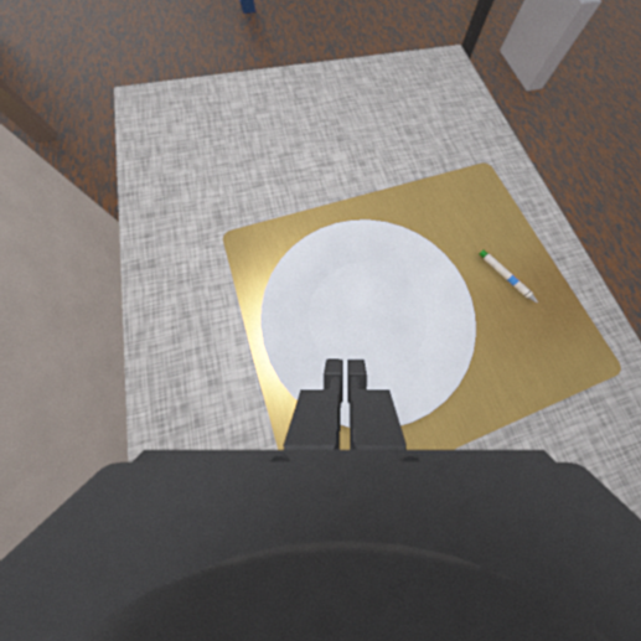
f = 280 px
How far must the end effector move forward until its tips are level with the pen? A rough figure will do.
10 in
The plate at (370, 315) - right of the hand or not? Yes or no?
Yes
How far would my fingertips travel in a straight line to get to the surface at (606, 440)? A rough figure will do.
15 in
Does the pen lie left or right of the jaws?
Right
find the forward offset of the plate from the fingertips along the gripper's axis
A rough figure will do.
9 in
